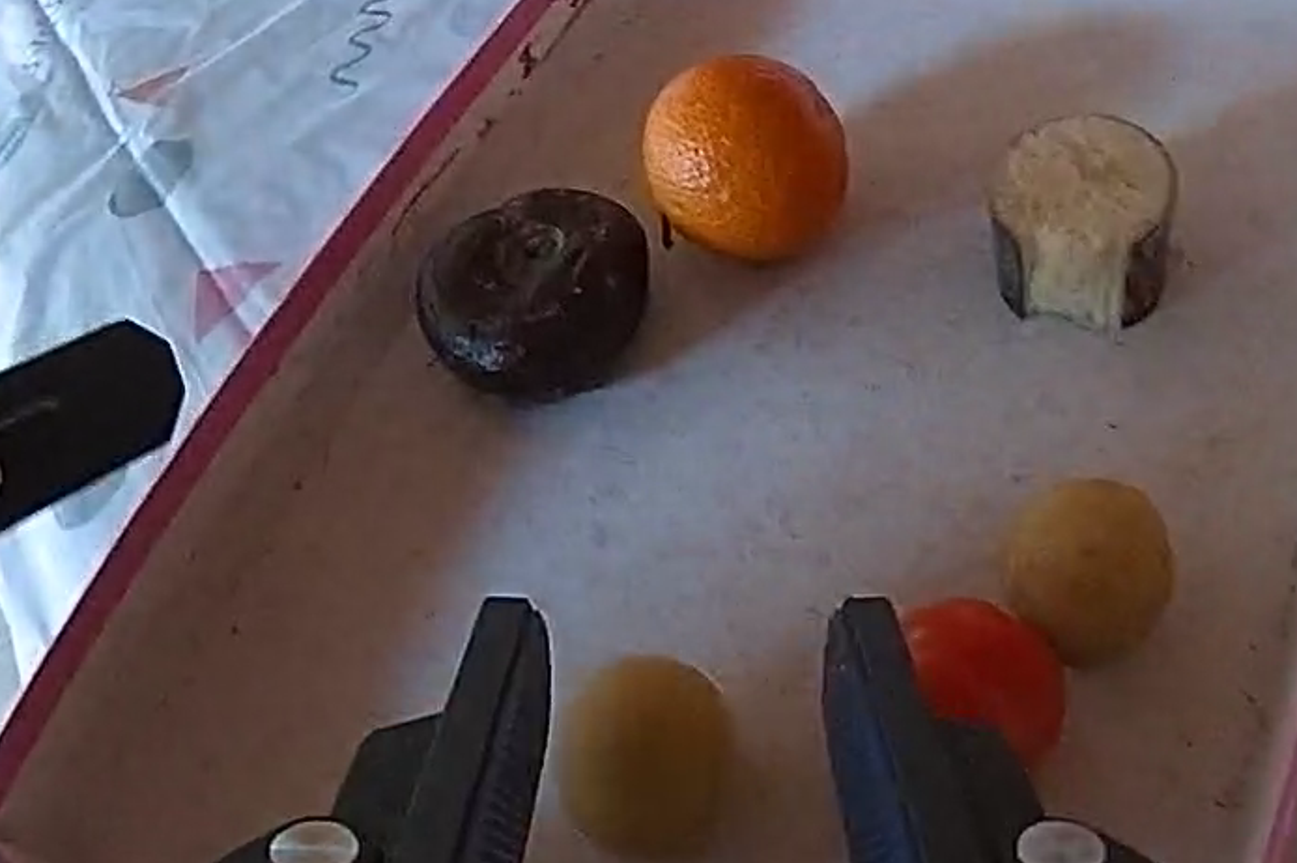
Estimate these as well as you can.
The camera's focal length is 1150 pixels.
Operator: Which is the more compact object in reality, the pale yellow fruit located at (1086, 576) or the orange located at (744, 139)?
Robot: pale yellow fruit
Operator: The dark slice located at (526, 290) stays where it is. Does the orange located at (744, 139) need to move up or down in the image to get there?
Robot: down
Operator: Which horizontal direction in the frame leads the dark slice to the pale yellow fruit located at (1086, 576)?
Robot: right
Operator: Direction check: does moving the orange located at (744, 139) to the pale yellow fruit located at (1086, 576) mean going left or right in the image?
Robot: right
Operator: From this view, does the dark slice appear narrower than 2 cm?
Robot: no
